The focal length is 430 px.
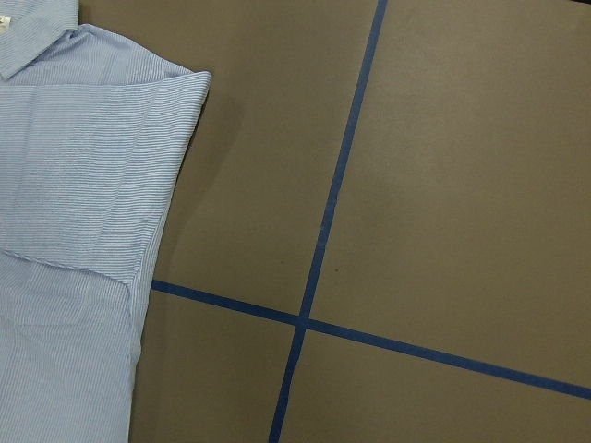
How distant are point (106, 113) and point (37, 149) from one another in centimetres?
8.2

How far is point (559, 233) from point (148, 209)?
1.341ft

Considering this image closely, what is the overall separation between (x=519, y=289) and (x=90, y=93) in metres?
0.49

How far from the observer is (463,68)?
17.81 inches

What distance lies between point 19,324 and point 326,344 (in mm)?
301

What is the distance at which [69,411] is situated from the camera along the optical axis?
0.40m

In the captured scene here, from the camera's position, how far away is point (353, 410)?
1.308ft

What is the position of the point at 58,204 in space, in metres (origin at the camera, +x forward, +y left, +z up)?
(0.438, 0.244, 0.016)

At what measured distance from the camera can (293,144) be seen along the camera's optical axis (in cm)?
44.5

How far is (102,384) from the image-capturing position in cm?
40.8

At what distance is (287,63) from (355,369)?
1.060 ft

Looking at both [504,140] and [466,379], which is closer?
[466,379]

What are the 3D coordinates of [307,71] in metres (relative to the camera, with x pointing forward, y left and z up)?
(0.459, -0.011, 0.160)

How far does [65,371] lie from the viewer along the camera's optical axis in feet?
1.34

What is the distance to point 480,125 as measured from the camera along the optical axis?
44.1 cm

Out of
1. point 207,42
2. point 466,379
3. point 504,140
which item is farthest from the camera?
point 207,42

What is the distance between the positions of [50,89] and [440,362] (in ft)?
1.62

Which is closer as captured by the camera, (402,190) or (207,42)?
(402,190)

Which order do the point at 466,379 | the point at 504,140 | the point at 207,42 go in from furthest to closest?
the point at 207,42 → the point at 504,140 → the point at 466,379

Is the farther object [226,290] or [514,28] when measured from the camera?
[514,28]

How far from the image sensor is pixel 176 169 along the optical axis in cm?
44.0

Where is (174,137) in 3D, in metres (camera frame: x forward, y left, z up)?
(0.438, 0.126, 0.085)

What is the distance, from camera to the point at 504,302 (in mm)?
410
